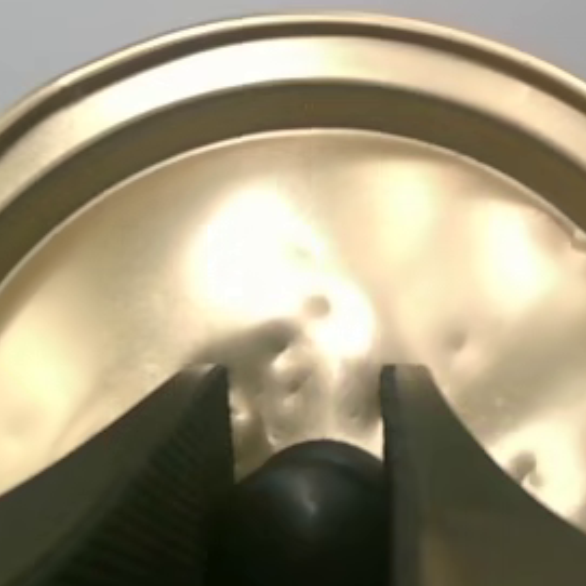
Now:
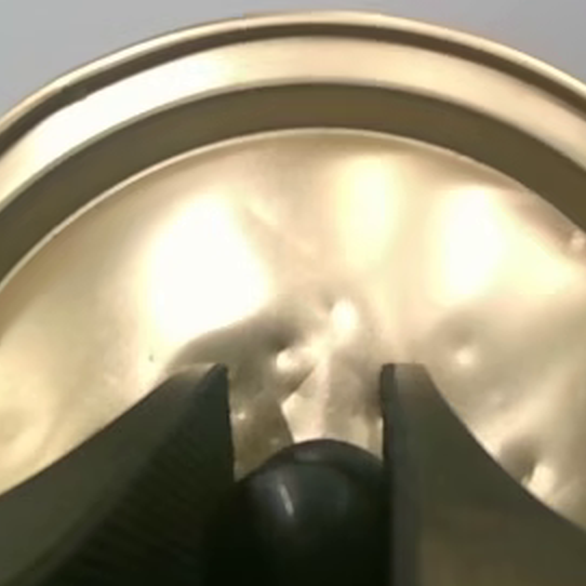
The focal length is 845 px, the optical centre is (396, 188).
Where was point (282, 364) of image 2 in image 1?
moved
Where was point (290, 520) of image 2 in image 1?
moved
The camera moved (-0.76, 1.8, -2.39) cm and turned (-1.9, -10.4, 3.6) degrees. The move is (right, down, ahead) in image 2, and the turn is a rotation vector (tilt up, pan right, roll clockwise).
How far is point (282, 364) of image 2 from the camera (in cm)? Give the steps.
In image 1: it moved, so can't triangulate
Depth by eye ≈ 14.4 cm
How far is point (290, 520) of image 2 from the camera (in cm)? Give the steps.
In image 1: it moved, so can't triangulate
Depth by eye ≈ 11.3 cm
